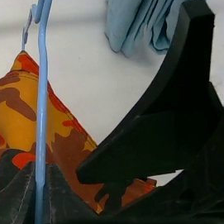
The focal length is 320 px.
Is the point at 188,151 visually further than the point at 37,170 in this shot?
Yes

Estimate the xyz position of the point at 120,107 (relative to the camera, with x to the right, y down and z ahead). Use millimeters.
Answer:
(13, -6, 522)

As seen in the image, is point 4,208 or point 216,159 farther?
point 216,159

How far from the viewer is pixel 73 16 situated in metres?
0.61

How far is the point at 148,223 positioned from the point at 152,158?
0.16m

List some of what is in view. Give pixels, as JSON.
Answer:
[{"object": "hanger", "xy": [43, 78]}]

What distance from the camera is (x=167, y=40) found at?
20.05 inches

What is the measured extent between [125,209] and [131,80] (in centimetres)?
42.5

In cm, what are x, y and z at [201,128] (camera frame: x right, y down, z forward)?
(4.8, 0.9, 18.7)

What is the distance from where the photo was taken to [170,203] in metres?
0.13

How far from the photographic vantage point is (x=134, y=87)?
1.819 ft

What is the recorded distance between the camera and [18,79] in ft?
1.03

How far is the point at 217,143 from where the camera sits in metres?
0.12

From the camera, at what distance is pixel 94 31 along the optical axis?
0.60 meters

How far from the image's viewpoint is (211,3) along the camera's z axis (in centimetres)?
75.9

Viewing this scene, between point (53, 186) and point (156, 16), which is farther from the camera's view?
point (156, 16)

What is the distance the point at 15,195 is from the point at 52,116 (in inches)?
9.67

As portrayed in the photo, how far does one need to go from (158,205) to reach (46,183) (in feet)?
0.17
